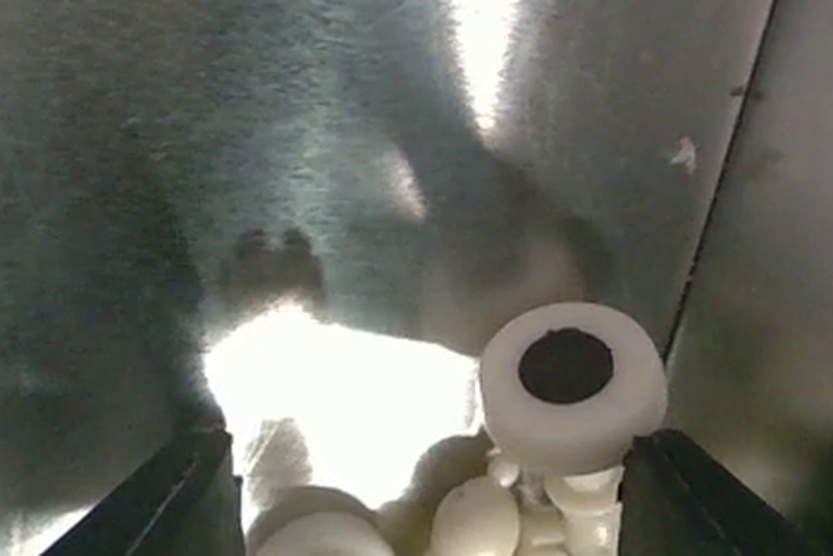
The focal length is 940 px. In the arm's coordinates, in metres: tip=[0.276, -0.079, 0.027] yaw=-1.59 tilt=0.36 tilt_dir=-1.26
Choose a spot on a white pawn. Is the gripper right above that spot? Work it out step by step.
White pawn: at (478, 523)
Going straight down, the gripper lands at: (395, 425)
Offset right in the image: about 0.007 m
Offset up in the image: about -0.009 m
Image right, in the arm's axes = (cos(yaw), sin(yaw)) = (cos(-1.59), sin(-1.59)) = (-0.019, -1.000)
Image up, in the arm's axes = (-sin(yaw), cos(yaw)) = (1.000, -0.019)
Move = offset right * image right + offset up * image up = 0.007 * (-0.019, -1.000) + (-0.009) * (1.000, -0.019) = (-0.009, -0.007) m
Target = tip + move = (0.276, -0.079) + (-0.009, -0.007) = (0.267, -0.086) m
Distance to move = sqrt((-0.009)^2 + (-0.007)^2) = 0.011 m
Lined up (within 0.02 m)? 0.011 < 0.02, so yes
